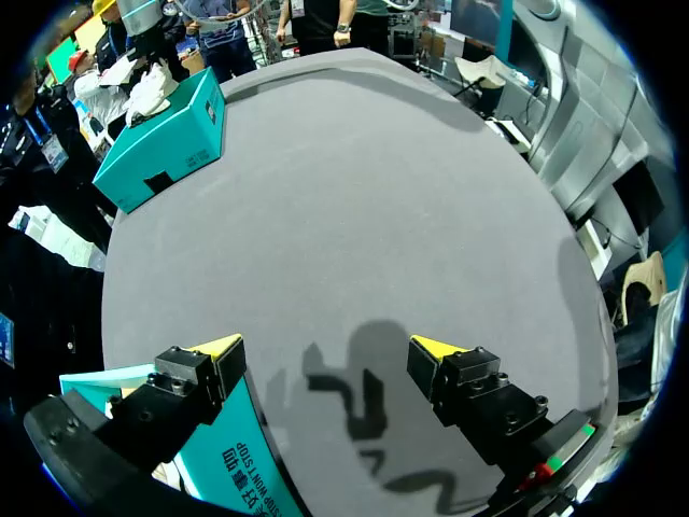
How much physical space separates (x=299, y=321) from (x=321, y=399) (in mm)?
94

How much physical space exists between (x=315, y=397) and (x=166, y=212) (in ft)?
1.384

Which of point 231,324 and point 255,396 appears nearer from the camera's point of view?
point 255,396

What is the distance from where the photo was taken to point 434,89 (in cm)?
46.7

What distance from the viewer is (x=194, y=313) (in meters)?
0.266

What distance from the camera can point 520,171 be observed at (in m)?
0.328

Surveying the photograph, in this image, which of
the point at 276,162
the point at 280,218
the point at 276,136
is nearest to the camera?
the point at 280,218

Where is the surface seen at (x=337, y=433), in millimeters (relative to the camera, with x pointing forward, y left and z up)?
(197, 0, -193)

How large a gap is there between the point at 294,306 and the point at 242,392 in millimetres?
125

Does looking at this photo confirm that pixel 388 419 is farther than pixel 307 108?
No

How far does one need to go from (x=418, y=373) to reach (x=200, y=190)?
0.443m

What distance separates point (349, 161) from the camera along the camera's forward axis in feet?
1.159

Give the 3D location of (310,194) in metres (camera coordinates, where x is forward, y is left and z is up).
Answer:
(0.329, 0.040, 0.095)

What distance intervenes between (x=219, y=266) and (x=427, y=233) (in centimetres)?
29.3

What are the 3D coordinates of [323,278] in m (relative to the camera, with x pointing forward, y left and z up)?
(0.274, 0.017, -0.025)

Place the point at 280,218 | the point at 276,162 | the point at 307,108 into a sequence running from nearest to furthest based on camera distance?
1. the point at 280,218
2. the point at 276,162
3. the point at 307,108

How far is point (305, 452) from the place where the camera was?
0.187 m

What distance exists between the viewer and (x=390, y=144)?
366 millimetres

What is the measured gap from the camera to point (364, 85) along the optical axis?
1.583 ft

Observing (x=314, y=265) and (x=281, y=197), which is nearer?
(x=314, y=265)

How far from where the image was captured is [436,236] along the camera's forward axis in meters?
0.284

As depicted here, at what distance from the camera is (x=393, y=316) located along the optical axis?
248mm
